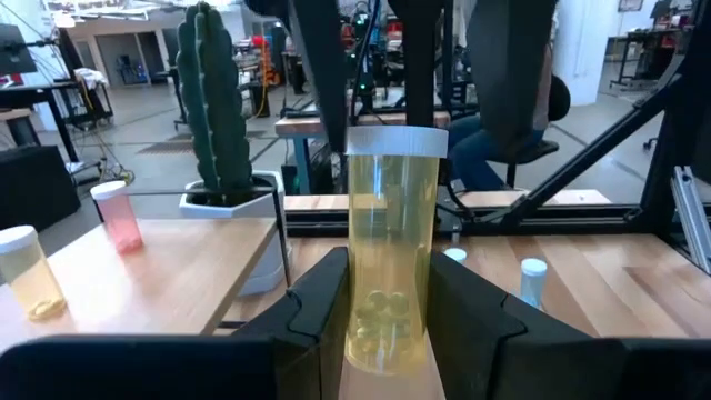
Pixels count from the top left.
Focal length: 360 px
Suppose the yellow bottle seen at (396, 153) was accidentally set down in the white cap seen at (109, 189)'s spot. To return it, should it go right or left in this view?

right

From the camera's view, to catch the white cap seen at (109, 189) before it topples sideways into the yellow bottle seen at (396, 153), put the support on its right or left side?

right

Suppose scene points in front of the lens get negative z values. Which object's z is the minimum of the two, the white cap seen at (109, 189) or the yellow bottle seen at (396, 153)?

the white cap

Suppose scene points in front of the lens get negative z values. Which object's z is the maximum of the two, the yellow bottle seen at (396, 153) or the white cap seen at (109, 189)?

the yellow bottle

